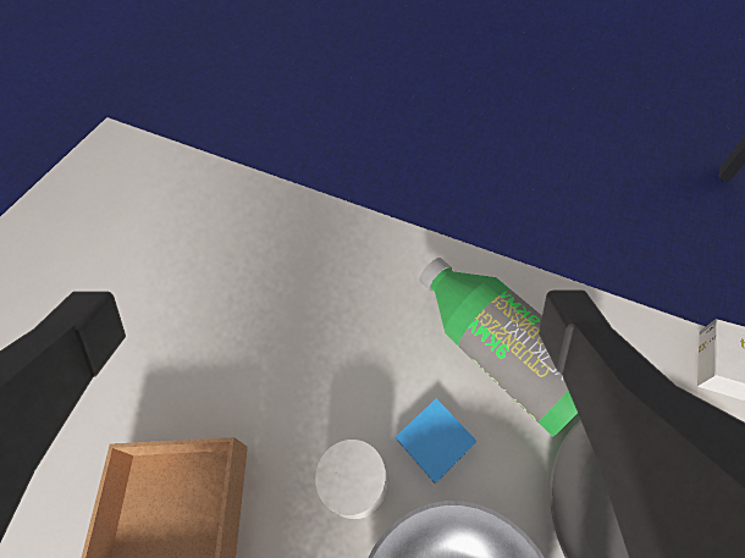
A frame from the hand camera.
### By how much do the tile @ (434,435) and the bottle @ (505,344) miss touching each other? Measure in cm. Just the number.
4.6

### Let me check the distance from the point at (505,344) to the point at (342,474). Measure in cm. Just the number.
16.0

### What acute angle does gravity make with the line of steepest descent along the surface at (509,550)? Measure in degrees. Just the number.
37

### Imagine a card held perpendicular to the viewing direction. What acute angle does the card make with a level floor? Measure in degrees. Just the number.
30

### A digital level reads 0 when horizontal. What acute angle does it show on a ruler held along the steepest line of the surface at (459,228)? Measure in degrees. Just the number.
0

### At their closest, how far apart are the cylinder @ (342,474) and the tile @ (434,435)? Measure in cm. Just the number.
2.1

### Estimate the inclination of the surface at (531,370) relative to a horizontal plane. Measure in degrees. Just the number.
34

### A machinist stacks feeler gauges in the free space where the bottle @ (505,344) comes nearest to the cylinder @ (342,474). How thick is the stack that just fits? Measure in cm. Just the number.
11.1

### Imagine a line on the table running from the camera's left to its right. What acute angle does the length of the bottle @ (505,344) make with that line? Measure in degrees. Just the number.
49

